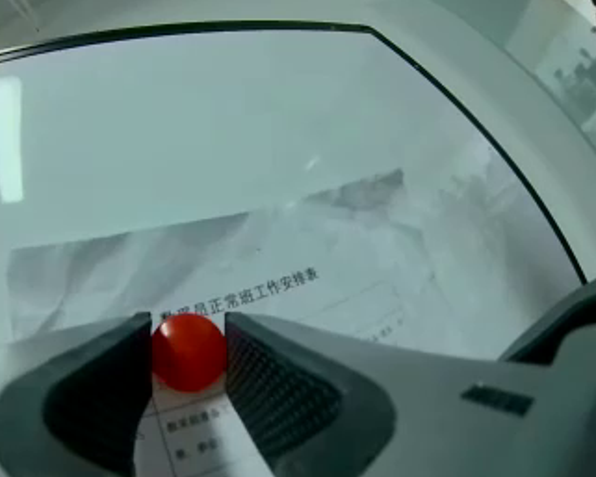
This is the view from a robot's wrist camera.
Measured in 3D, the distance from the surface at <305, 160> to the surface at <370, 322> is 9.6 cm.
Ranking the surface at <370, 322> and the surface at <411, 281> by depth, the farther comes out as the surface at <411, 281>.
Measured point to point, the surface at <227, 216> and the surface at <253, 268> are 2.8 cm apart.
